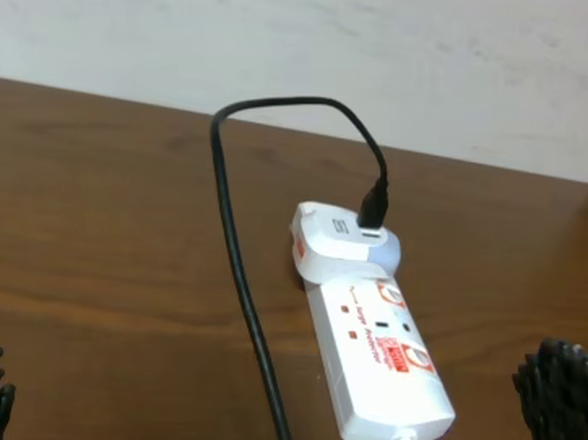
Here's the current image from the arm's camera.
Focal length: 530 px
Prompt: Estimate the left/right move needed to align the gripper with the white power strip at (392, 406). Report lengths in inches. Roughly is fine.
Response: 3 inches to the right

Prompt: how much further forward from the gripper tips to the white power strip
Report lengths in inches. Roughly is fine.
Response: Around 6 inches

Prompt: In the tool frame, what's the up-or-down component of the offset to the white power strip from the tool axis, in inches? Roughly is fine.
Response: 6 inches down

